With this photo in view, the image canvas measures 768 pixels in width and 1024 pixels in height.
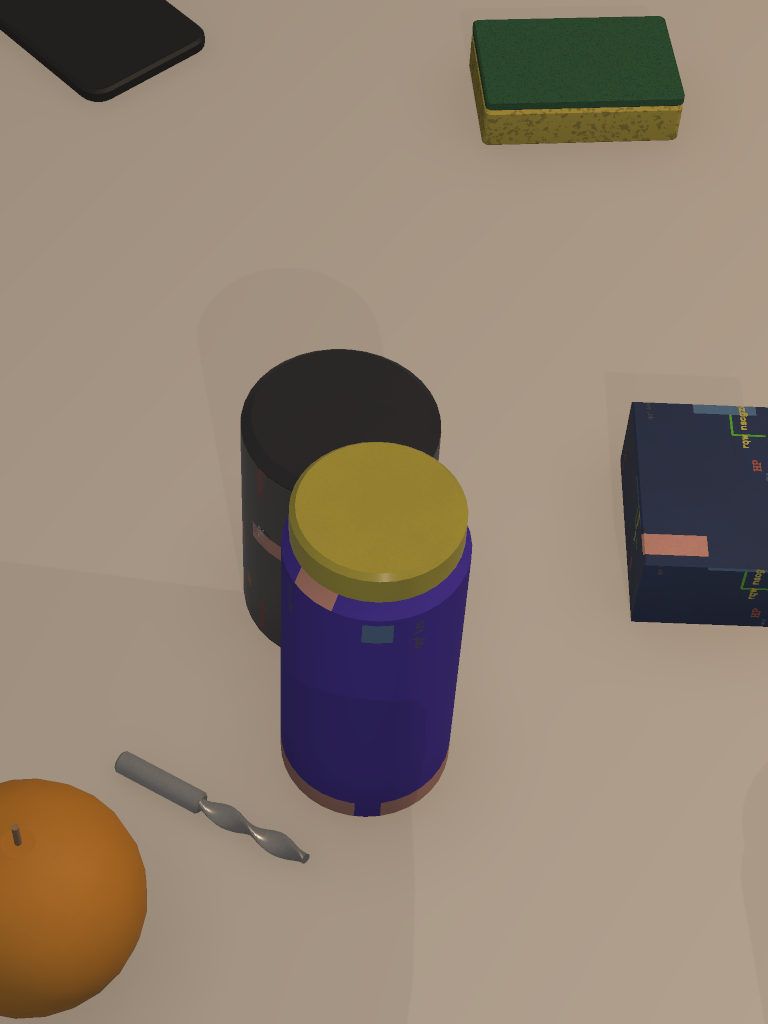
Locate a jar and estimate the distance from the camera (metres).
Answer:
(371, 626), 0.688 metres

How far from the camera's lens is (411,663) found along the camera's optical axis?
2.327 ft

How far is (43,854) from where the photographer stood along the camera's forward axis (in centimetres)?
69.1

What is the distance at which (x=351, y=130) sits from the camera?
3.385 feet

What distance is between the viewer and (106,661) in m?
0.83

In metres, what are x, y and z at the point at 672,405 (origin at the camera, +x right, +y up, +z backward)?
(0.120, 0.044, -0.873)

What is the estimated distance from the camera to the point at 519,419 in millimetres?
918

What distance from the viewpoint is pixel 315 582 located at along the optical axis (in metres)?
0.69

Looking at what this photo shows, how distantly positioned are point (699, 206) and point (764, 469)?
201 millimetres

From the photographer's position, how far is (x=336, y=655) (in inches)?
27.77

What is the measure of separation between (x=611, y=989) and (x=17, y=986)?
0.21m

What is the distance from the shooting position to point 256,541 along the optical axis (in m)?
0.79

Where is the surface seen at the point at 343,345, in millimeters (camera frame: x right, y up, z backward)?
(-18, 75, -941)

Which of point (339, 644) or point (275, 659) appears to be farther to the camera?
point (275, 659)

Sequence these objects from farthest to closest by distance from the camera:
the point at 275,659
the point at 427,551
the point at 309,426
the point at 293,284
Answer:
the point at 293,284 → the point at 275,659 → the point at 309,426 → the point at 427,551

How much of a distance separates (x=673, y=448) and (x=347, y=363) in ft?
0.51

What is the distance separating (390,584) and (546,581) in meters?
0.20

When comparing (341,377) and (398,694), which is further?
(341,377)
